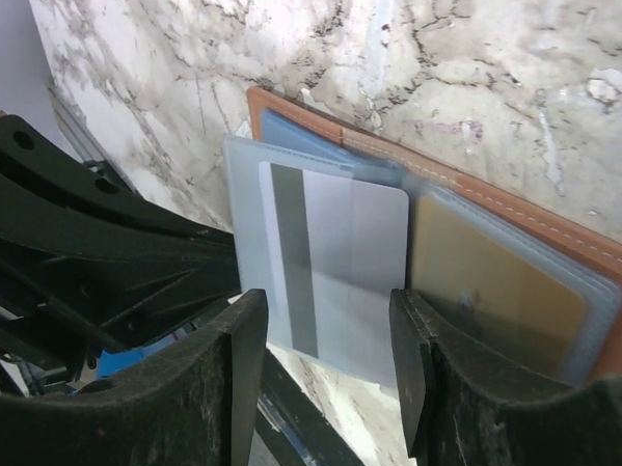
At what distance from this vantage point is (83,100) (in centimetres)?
46.2

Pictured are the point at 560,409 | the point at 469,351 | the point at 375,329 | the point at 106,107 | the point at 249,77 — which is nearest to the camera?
the point at 560,409

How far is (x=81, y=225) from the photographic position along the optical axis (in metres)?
0.174

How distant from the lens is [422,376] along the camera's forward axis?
0.304 feet

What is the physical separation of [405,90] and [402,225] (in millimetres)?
39

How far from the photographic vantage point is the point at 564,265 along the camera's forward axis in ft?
0.323

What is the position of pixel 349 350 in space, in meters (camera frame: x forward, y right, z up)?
(0.177, 0.015, -0.046)

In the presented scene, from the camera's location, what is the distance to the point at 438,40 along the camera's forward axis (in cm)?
11.0

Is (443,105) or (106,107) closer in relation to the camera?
(443,105)

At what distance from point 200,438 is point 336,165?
0.288 feet

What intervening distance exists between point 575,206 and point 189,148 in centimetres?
22.6

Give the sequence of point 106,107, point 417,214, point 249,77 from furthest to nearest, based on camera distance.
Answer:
1. point 106,107
2. point 249,77
3. point 417,214

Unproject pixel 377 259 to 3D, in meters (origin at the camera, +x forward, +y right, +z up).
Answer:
(0.148, 0.022, -0.009)

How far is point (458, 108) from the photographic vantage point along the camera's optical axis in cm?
11.2

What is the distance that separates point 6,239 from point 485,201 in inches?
6.01

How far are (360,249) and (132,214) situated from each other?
0.099 m

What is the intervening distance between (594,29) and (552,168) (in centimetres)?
2.9

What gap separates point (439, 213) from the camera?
12.3cm

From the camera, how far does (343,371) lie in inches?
7.29

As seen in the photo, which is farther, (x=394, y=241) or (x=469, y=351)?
(x=394, y=241)

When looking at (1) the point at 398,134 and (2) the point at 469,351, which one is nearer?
(2) the point at 469,351

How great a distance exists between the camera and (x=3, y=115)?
0.177 m

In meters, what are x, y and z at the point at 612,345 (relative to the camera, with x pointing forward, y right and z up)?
(0.095, 0.068, -0.025)
